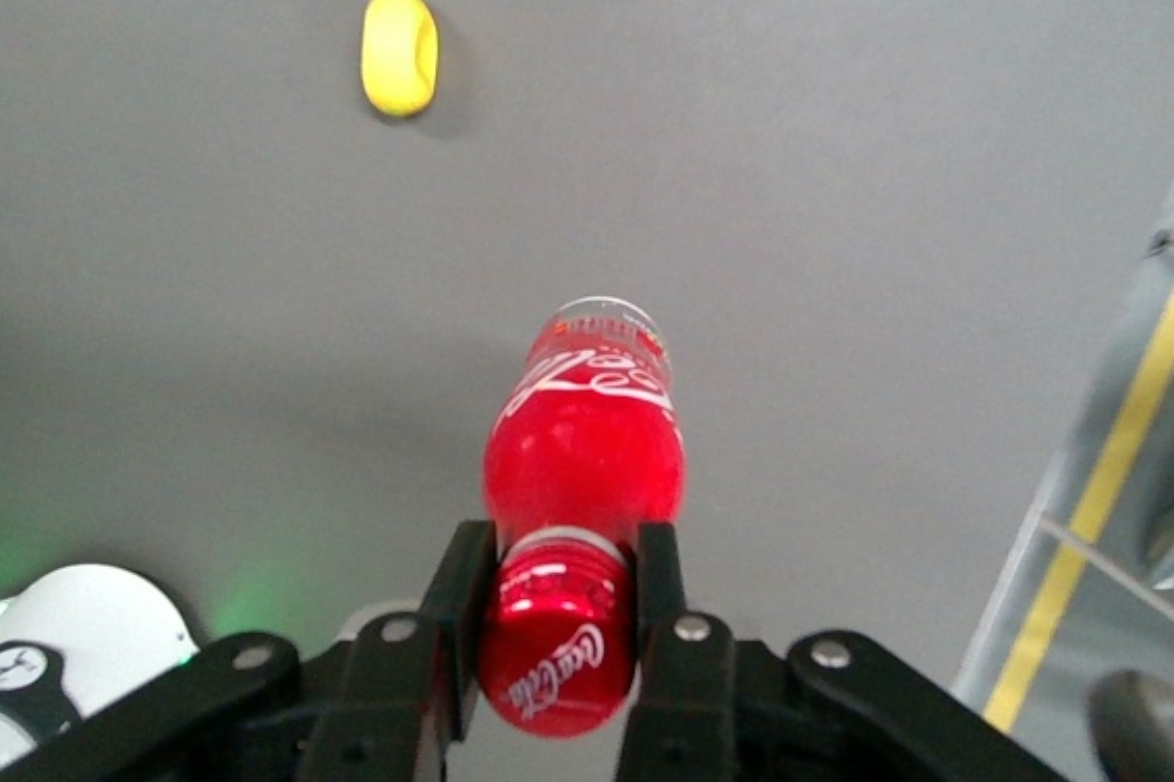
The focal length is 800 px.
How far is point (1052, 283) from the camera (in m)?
0.61
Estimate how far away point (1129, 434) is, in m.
1.55
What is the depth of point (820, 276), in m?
0.61
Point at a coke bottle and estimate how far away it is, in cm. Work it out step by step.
Pixel: (583, 453)
Endpoints: (488, 513), (671, 519)
Apparent span = √((671 - 488)² + (519 - 513)²) = 183 px
Physical span ≈ 3.9 cm
Depth = focal length · physical span / apparent span = 800 · 3.9 / 183 = 17.0 cm
